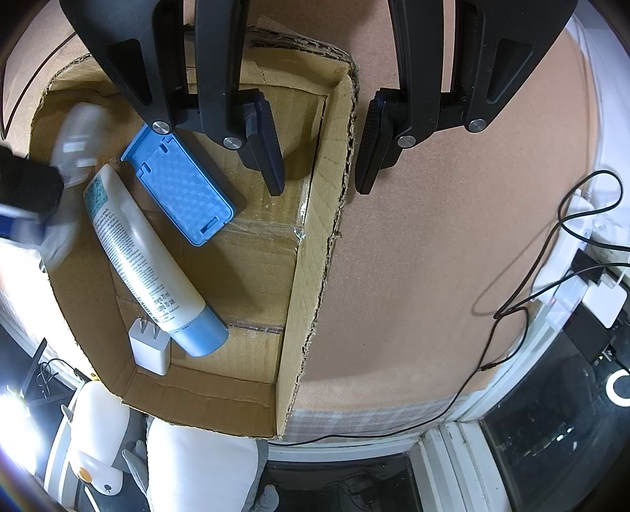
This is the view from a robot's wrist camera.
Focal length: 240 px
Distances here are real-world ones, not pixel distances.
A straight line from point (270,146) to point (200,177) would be 2 inches long.
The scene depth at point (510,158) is 5 inches.
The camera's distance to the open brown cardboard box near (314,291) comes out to 4 inches.
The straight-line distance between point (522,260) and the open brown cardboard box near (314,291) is 8 inches.
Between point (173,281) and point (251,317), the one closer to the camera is point (173,281).
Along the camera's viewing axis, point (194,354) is 6 inches out.
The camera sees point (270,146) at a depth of 3 inches.
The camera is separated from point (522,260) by 7 inches.
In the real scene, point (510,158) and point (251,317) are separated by 9 inches, point to point.
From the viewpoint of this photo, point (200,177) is 5 inches away.
